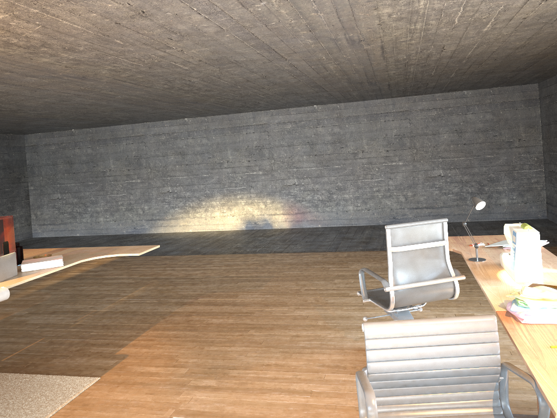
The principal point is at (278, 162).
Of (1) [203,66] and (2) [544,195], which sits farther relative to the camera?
(2) [544,195]

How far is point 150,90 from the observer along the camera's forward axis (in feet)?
21.2

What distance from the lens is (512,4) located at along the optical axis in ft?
12.0

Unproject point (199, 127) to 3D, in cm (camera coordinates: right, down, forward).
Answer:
(-179, -79, 1090)

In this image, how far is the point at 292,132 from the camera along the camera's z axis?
1038cm

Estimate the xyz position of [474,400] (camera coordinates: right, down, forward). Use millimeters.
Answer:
(721, 875, 1765)

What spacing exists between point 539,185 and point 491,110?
170 cm

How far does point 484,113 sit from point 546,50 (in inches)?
150

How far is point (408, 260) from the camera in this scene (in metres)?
3.06

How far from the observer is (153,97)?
23.5 feet

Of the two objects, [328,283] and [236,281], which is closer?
[328,283]

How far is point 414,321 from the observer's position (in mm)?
1753

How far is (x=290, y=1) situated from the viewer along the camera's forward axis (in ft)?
10.5

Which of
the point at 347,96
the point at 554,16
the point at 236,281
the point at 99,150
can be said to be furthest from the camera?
the point at 99,150

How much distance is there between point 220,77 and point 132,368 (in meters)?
3.49

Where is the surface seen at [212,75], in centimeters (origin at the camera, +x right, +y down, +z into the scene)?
(-79, -104, 576)

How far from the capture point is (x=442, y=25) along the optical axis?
4.16 meters

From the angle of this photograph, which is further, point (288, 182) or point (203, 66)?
point (288, 182)

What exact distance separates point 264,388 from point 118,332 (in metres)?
1.86

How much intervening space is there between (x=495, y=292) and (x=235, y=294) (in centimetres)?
342

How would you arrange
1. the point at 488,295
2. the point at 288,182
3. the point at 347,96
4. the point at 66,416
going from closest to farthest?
the point at 488,295
the point at 66,416
the point at 347,96
the point at 288,182

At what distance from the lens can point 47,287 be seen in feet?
20.8

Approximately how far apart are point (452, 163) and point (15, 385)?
8325mm
